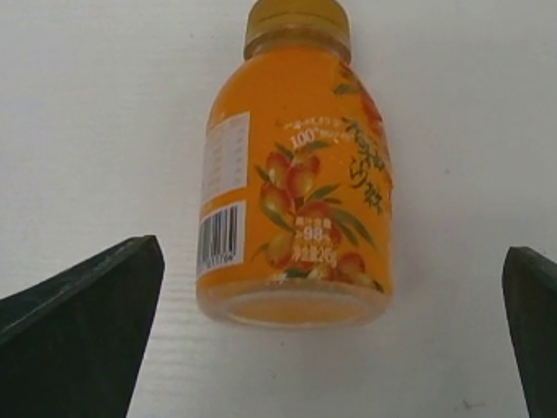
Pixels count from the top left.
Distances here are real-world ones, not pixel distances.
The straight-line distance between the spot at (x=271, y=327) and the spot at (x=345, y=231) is 68mm.
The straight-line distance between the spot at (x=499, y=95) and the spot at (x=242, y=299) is 145mm.
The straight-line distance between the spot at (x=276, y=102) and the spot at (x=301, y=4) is 50mm.
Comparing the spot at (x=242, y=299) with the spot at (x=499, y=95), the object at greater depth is the spot at (x=499, y=95).
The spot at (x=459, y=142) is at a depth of 260mm.
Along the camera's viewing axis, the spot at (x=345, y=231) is 188mm out.
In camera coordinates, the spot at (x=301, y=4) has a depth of 231mm.
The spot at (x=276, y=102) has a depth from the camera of 203mm.
